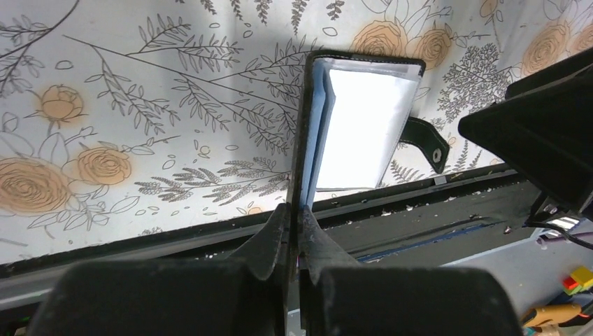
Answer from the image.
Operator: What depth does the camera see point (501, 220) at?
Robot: 0.364 metres
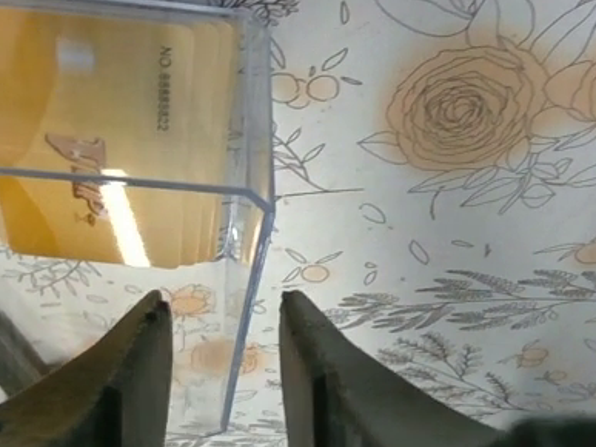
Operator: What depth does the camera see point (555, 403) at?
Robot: 0.296 metres
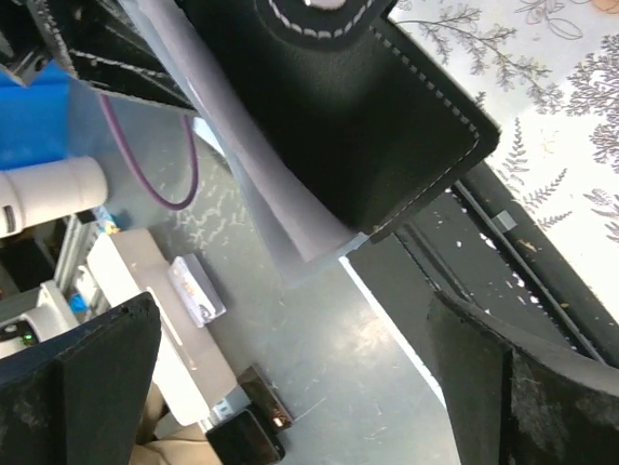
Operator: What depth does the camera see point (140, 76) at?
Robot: 0.187 metres
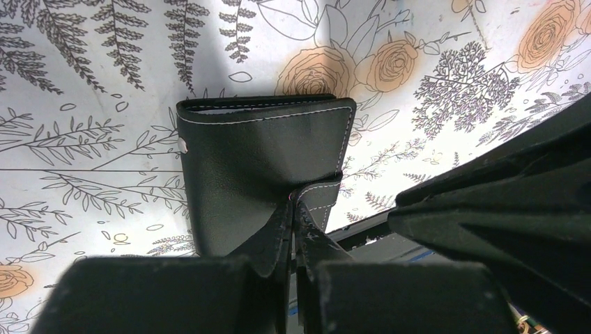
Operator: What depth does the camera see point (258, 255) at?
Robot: 0.082 metres
